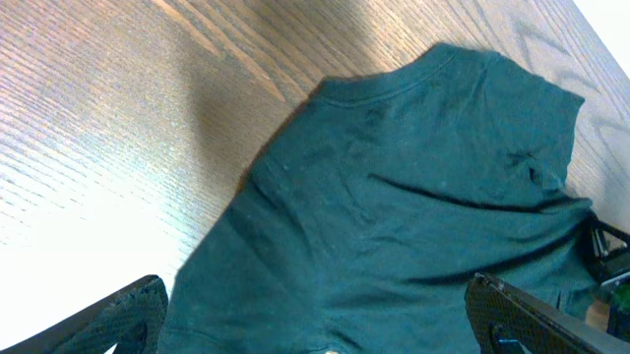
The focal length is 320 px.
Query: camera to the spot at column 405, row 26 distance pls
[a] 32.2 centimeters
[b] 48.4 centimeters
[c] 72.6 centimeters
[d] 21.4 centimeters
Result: a
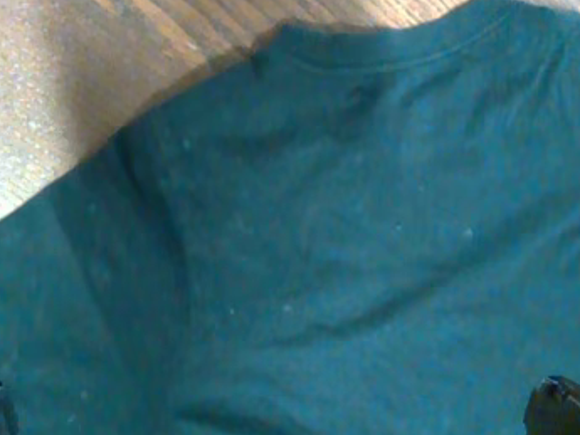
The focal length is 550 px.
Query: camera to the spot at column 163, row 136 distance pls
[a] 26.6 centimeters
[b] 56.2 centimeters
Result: a
